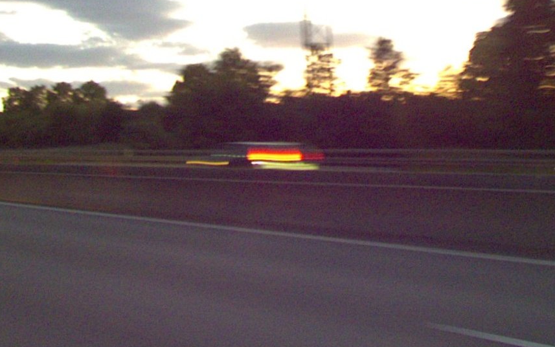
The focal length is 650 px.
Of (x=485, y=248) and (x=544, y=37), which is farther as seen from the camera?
(x=544, y=37)

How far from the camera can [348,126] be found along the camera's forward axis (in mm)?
58664

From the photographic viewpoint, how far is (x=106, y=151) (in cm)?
6374

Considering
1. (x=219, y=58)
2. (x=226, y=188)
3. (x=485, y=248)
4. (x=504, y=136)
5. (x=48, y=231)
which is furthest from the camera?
(x=219, y=58)

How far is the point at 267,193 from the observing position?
12.5m

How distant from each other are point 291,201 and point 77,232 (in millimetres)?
3979

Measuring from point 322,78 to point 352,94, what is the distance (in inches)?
447

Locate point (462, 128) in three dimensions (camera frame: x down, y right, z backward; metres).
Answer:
(-2.61, 11.01, -38.13)

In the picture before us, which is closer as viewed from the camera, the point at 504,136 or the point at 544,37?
the point at 544,37

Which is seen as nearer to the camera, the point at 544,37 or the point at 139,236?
the point at 139,236

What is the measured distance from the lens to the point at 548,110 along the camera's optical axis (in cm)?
3377

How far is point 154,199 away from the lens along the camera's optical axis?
14946 mm

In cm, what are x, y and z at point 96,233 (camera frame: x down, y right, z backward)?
(106, -328, -1193)

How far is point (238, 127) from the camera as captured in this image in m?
56.4

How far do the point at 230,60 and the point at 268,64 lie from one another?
14864mm

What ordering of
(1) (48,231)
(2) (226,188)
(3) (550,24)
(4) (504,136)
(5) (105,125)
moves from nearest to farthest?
(1) (48,231), (2) (226,188), (3) (550,24), (4) (504,136), (5) (105,125)

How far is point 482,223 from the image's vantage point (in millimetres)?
9456

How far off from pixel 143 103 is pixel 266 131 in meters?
27.5

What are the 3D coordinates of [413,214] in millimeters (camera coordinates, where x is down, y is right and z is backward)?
(630, 2167, -10250)

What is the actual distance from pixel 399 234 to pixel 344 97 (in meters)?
50.0

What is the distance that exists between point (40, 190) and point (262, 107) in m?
39.9

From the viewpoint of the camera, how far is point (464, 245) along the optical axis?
951 cm

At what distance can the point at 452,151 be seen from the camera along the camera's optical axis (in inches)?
1263
